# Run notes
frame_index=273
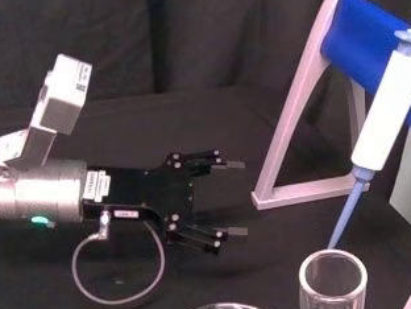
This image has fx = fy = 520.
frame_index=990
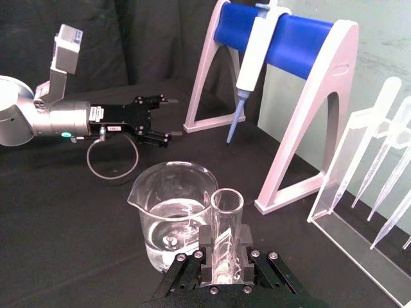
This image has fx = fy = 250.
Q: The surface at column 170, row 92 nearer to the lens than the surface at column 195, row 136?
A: No.
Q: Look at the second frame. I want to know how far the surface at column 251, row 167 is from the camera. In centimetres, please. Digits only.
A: 51.3
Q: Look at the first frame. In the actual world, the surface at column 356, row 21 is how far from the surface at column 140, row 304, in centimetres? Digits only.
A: 35.3
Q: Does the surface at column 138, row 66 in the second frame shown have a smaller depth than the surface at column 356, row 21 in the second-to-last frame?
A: No.
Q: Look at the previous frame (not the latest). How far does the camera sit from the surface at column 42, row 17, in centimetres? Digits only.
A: 80.1
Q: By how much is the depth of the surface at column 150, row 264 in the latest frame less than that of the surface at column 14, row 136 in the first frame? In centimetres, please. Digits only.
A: 11.5
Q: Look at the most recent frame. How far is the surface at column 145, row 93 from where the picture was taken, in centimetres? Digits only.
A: 78.6
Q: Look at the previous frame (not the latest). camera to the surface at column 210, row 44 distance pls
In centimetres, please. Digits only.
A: 90.1
